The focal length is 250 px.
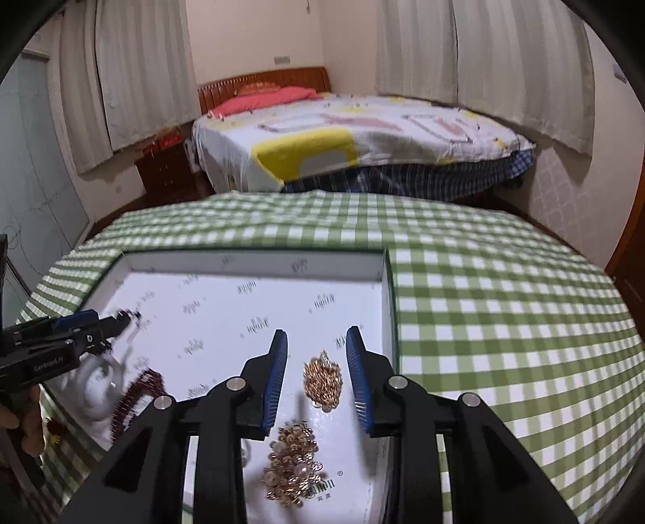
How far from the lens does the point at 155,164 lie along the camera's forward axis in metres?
1.580

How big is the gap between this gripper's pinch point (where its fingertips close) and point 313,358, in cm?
4.9

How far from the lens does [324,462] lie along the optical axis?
0.116 m

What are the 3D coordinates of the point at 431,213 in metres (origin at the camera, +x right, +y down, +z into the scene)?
(0.179, -0.095, 0.340)

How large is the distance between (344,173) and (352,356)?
0.463 m

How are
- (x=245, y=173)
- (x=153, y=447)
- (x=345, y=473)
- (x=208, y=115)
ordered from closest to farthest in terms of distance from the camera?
1. (x=153, y=447)
2. (x=345, y=473)
3. (x=245, y=173)
4. (x=208, y=115)

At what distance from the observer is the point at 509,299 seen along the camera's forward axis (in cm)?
18.5

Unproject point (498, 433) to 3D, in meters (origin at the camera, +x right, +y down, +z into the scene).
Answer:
(0.055, 0.047, 0.047)

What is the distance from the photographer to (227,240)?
0.939 ft

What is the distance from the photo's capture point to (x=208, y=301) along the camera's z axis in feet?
0.733

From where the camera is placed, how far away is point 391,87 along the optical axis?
1433 mm

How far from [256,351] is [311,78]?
9.355ft

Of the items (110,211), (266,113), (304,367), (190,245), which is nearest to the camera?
(304,367)

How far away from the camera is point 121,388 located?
15.0 centimetres

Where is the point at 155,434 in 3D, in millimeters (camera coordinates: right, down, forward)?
(-46, 46, 49)

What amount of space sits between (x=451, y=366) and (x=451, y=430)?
109 millimetres

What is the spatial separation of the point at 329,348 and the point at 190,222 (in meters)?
0.301

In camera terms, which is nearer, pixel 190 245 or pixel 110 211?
pixel 190 245

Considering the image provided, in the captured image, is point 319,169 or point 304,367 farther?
point 319,169

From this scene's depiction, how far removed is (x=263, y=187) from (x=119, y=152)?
2.286m

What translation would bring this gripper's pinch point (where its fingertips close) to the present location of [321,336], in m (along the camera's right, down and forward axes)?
(0.004, 0.009, 0.056)

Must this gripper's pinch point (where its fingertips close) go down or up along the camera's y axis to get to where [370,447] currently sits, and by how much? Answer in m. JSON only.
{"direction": "down", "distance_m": 0.067}

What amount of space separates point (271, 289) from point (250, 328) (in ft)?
0.148

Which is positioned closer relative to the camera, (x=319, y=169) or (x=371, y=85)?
(x=319, y=169)

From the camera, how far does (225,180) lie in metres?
0.684

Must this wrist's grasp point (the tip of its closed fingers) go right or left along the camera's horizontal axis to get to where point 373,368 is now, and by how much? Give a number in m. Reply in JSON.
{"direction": "right", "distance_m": 0.021}

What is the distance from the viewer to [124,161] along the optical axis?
1.632 m
